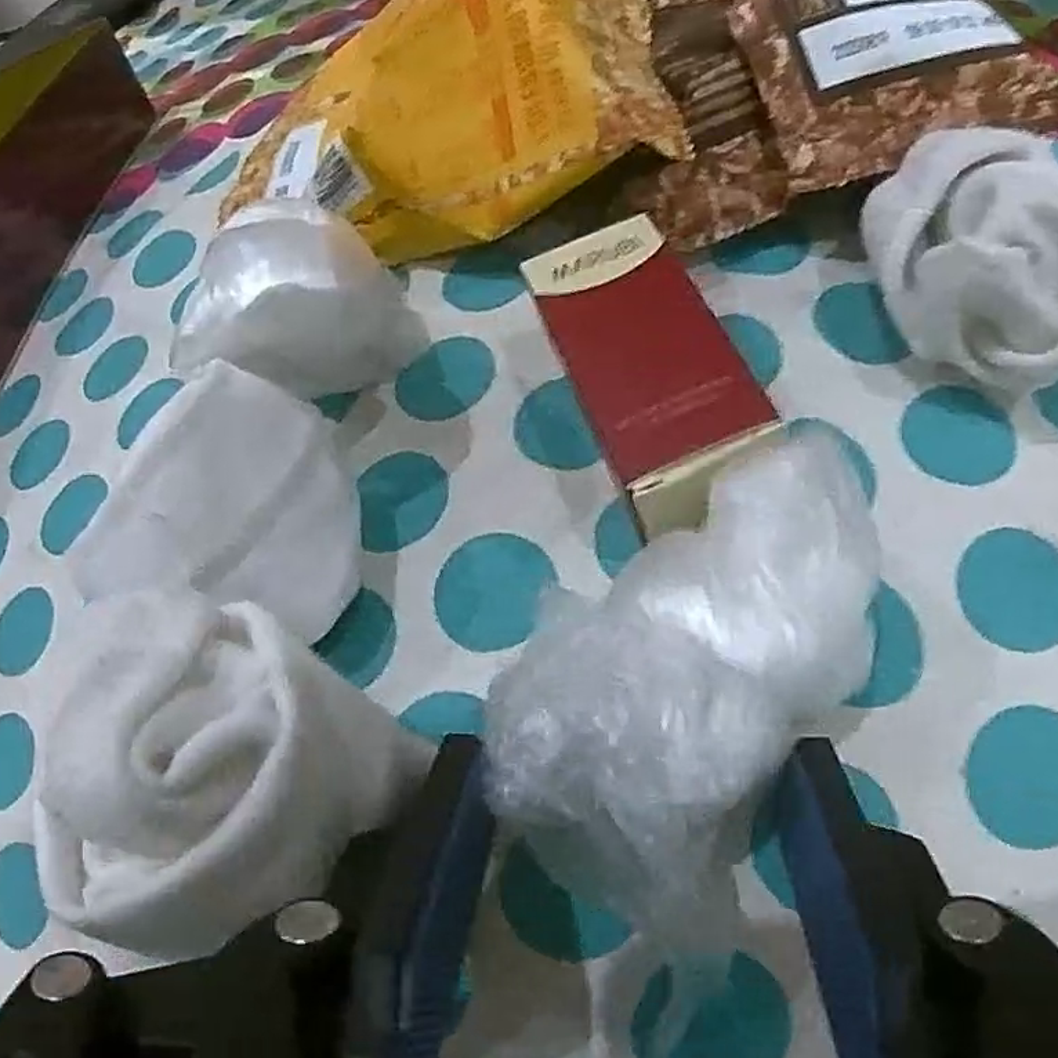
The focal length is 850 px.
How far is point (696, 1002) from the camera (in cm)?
11.8
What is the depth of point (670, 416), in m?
0.138
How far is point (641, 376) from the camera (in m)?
0.143
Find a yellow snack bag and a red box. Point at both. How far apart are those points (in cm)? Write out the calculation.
Yellow snack bag: at (497, 89), depth ≈ 17.2 cm
Red box: at (659, 366), depth ≈ 14.4 cm
Gap across the image ≈ 8.1 cm
Depth gap = 17.2 − 14.4 = 2.8 cm
Straight-line distance = √(gap across the image² + depth gap²) = √(8.1² + 2.8²) = 8.6 cm
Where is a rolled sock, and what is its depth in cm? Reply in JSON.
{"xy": [195, 752], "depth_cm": 9.1}
